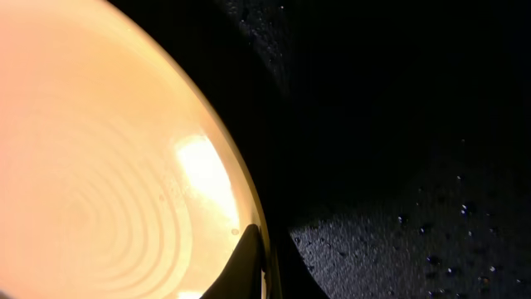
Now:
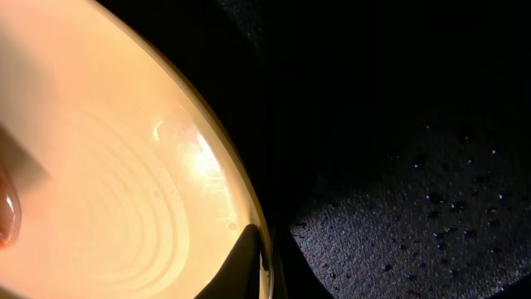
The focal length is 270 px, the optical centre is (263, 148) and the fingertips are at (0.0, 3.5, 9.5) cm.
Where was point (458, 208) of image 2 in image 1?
[453, 273]
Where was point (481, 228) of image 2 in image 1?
[472, 293]
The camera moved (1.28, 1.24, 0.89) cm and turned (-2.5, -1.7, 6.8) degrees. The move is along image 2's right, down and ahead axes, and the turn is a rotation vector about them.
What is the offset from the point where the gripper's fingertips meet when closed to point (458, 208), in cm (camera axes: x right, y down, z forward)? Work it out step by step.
Same point in image 1: (453, 273)
Lens distortion: small
With the camera's turn undone = (453, 273) rotated by (2.5, 1.7, -6.8) degrees = (475, 238)
Shift in y = 238 - 208 = 30 px
Pixels from centre = 238 - 148 = 90 px
Depth = (focal length × move down - pixels from centre × move ahead) / shift = (270 × 1.24 - 90 × 0.89) / 30 = (334.8 - 80.1) / 30 = 254.7 / 30 = 8.5 cm
Right of the camera = (x - centre x) × depth / focal length = (458 - 263) × 8.5 / 270 = 6.1 cm
Down from the camera = (y - centre y) × depth / focal length = (208 - 148) × 8.5 / 270 = 1.9 cm
From the fingertips = (right, down, depth) - fingertips = (6.1, 1.9, 8.5) - (0.0, 3.5, 9.5) = (6.1, -1.6, -1.0) cm
Between the fingers? no
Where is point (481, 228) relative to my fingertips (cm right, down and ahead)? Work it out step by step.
Same point in image 1: (472, 293)
Lens distortion: small
With the camera's turn undone = (472, 293) rotated by (2.5, 1.7, -6.8) degrees = (496, 255)
Shift in y = 255 - 228 = 27 px
Pixels from centre = 255 - 148 = 107 px
Depth = (focal length × move down - pixels from centre × move ahead) / shift = (270 × 1.24 - 107 × 0.89) / 27 = (334.8 - 95.23) / 27 = 239.57 / 27 = 8.9 cm
Right of the camera = (x - centre x) × depth / focal length = (481 - 263) × 8.9 / 270 = 7.2 cm
Down from the camera = (y - centre y) × depth / focal length = (228 - 148) × 8.9 / 270 = 2.6 cm
From the fingertips = (right, down, depth) - fingertips = (7.2, 2.6, 8.9) - (0.0, 3.5, 9.5) = (7.2, -0.9, -0.6) cm
Between the fingers? no
